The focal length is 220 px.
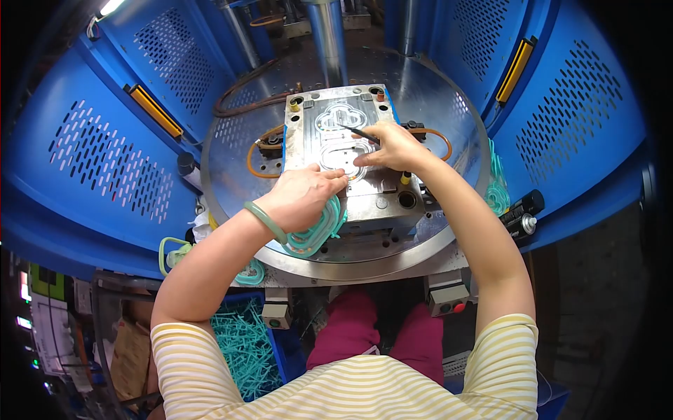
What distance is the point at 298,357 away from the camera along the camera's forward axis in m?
0.96

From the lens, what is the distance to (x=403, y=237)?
509 millimetres

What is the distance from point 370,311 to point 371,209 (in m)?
0.41

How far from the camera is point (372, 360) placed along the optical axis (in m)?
0.29

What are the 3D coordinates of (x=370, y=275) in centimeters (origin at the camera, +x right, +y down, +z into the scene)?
(11.3, 15.4, 54.2)

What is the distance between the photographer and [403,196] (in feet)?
1.18

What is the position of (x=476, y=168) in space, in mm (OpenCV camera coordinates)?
(457, -150, 535)

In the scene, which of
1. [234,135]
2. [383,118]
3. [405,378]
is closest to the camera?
[405,378]

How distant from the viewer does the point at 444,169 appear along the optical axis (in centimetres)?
26.1

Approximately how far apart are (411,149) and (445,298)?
50.7 cm

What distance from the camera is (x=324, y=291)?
1.10 metres

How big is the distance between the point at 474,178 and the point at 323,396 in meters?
0.65

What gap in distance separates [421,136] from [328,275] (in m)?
0.49

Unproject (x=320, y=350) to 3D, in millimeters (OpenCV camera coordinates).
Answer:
(-21, 392, 540)

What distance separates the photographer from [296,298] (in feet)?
3.78

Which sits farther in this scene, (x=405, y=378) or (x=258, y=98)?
(x=258, y=98)

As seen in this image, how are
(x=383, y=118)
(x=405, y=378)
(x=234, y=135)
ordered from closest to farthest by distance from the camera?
(x=405, y=378), (x=383, y=118), (x=234, y=135)

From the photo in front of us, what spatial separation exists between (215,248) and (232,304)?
879 mm

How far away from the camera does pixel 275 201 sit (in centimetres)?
25.5

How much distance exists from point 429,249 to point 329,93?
45.7 cm

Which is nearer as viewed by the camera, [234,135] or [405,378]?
[405,378]

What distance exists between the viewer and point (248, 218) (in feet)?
0.78
